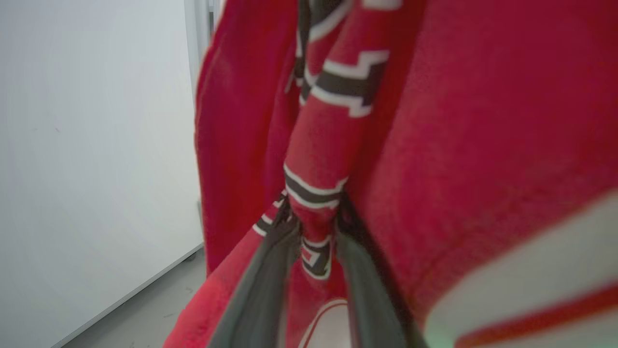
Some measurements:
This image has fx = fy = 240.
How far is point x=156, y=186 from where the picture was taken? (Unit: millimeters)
roughly 585 millimeters
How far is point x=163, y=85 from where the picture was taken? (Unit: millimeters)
roughly 527 millimeters
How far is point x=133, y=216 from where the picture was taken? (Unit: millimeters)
roughly 554 millimeters
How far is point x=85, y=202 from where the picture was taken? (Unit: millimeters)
roughly 456 millimeters
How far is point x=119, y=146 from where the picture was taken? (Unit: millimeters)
roughly 482 millimeters
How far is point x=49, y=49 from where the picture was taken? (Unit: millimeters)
roughly 342 millimeters
